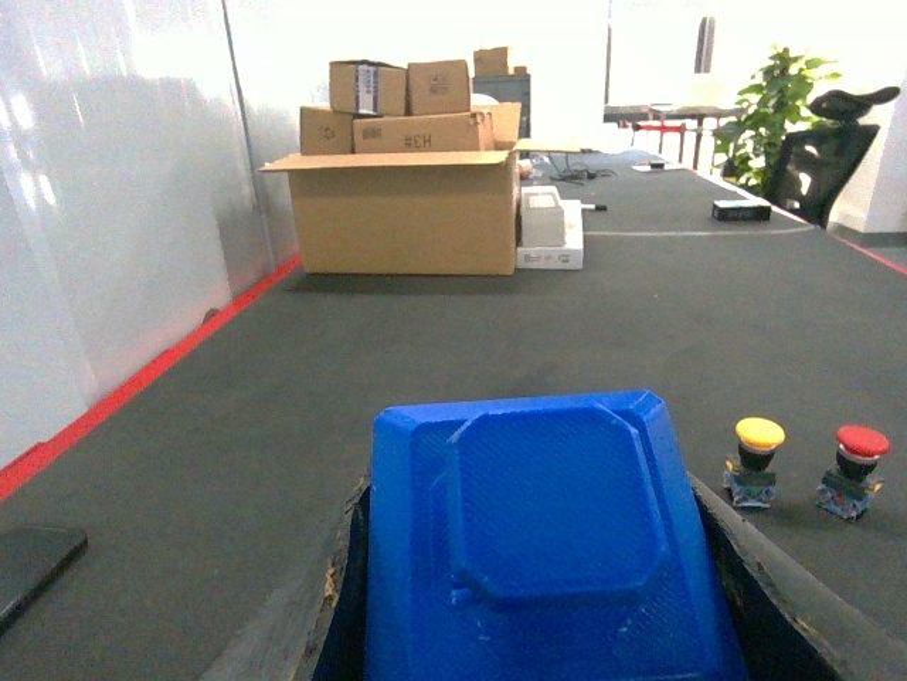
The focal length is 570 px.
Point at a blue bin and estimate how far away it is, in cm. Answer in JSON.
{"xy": [540, 549], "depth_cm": 7.0}
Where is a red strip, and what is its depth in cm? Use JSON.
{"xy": [43, 454], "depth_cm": 67.4}
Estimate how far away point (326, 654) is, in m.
0.060
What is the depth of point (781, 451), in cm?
58.8
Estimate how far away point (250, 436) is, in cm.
67.2
